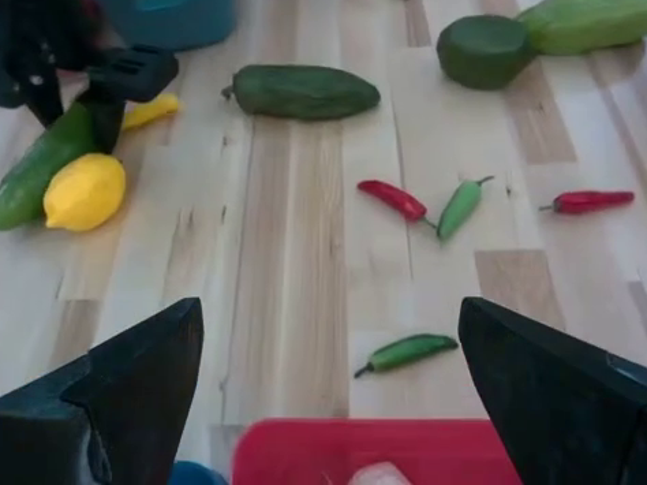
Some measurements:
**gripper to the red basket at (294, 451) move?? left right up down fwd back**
To bring the fingertips to the red basket, the gripper must move 9 millimetres to the left, 120 millimetres down and 78 millimetres forward.

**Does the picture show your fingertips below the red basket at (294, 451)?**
No.

